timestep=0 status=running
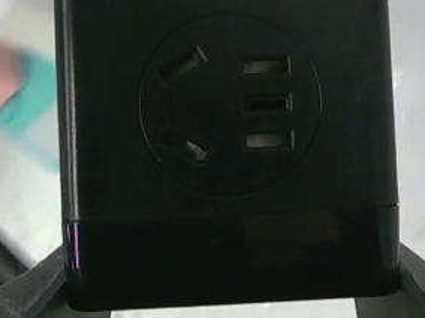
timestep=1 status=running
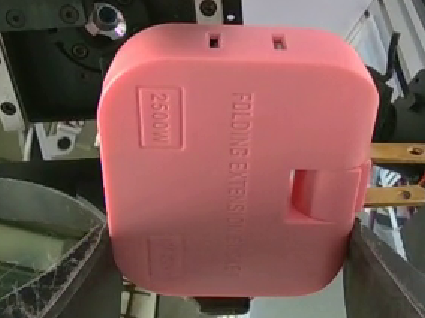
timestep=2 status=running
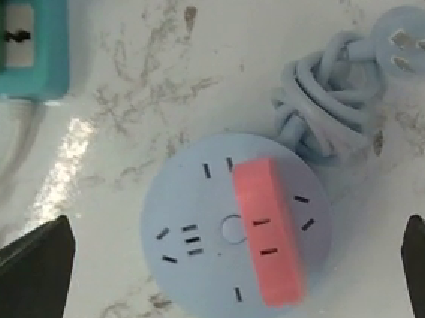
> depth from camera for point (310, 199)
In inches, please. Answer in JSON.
{"estimate_in": 11.7}
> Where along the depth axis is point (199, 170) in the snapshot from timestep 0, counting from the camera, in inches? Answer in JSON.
{"estimate_in": 4.0}
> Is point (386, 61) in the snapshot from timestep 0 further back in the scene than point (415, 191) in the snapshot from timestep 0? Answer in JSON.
{"estimate": false}
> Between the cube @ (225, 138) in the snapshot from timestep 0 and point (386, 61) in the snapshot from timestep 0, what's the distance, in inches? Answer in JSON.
{"estimate_in": 1.3}
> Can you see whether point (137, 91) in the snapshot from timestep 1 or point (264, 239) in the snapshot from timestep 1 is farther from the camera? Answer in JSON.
{"estimate": "point (264, 239) in the snapshot from timestep 1"}
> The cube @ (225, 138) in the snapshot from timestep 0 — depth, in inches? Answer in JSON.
{"estimate_in": 4.0}
